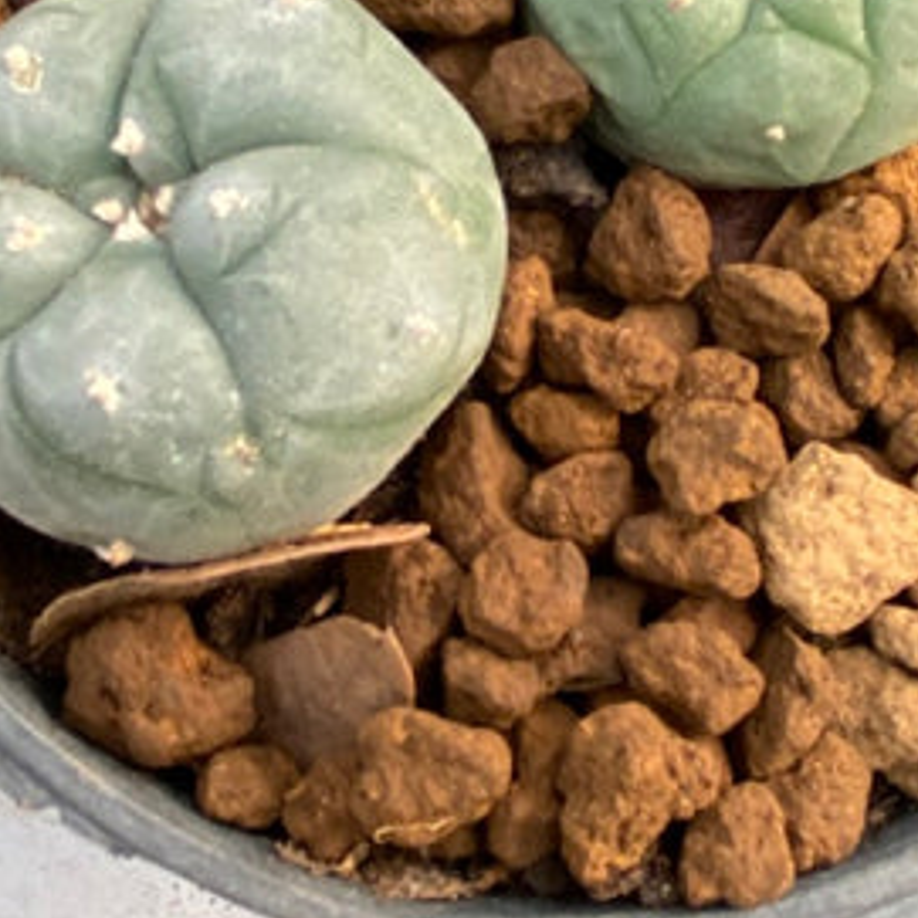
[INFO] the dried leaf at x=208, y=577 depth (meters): 0.283
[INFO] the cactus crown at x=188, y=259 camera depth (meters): 0.264
